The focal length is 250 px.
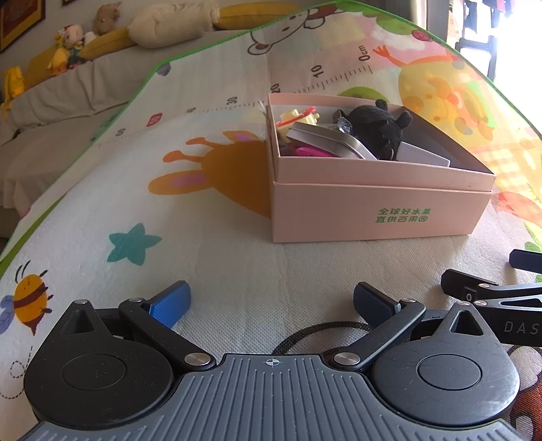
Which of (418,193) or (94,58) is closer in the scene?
(418,193)

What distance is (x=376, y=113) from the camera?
247 millimetres

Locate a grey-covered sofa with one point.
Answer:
[68,88]

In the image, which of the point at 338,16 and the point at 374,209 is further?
the point at 338,16

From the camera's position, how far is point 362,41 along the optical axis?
39.9cm

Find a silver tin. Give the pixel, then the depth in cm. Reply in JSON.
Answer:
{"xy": [329, 144], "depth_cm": 18.4}

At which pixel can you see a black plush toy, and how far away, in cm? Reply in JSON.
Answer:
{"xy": [376, 131], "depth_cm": 23.3}

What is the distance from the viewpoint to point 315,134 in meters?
0.19

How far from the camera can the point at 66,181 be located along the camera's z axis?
416 millimetres

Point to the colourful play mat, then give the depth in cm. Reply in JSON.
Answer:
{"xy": [210, 176], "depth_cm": 25.4}

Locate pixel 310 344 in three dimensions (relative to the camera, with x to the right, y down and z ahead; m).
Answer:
(0.022, 0.068, 0.130)

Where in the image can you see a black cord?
(305, 332)

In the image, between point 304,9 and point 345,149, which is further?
point 304,9

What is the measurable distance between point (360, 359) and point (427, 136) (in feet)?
0.92

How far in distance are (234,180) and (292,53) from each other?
0.41m

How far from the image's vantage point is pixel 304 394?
0.05 metres

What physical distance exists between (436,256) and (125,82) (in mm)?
1299

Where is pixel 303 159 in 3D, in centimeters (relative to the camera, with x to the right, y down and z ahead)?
(1.9, -3.7, 14.4)

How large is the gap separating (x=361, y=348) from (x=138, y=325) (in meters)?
0.07

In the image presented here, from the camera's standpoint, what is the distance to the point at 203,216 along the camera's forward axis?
208 millimetres

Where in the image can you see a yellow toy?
(298, 117)

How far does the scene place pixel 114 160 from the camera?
11.48 inches

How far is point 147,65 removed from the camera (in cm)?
86.9
